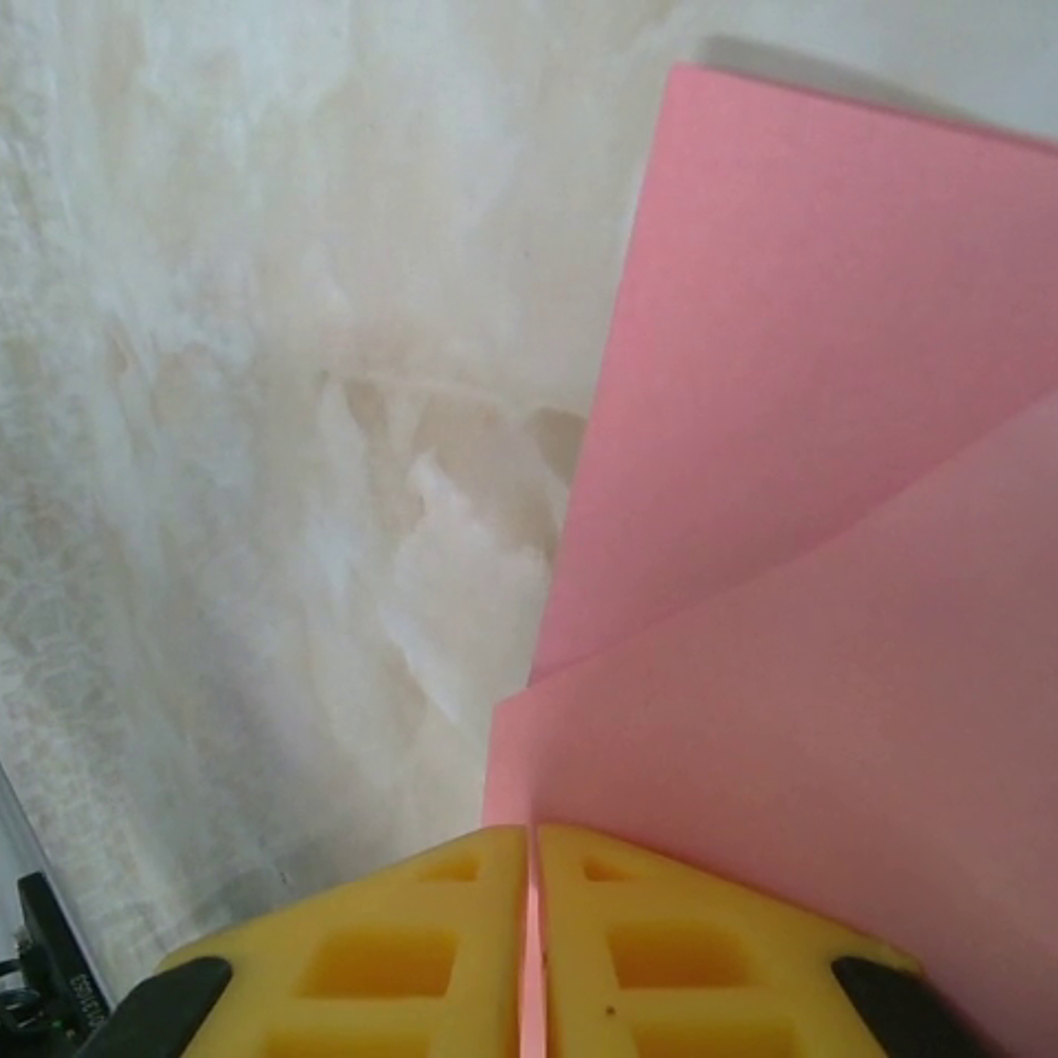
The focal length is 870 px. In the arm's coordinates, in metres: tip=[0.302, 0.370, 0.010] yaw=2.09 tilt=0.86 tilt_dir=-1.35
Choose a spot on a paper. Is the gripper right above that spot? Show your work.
Paper: pixel (895, 574)
Going straight down, the gripper lands at: (557, 855)
Offset right in the image ≈ 0.035 m
Offset up in the image ≈ 0.040 m
Image right, in the arm's axes = (cos(yaw), sin(yaw)) = (cos(2.09), sin(2.09)) = (-0.496, 0.868)
Image up, in the arm's axes = (-sin(yaw), cos(yaw)) = (-0.868, -0.496)
Move = offset right × image right + offset up × image up = 0.035 × (-0.496, 0.868) + 0.040 × (-0.868, -0.496) = (-0.052, 0.011) m
New position = tip + move = (0.302, 0.370) + (-0.052, 0.011) = (0.250, 0.381) m
Length of the move = √((-0.052)² + 0.011²) = 0.053 m
Lined up (within 0.02 m)? 0.053 ≥ 0.02, so no
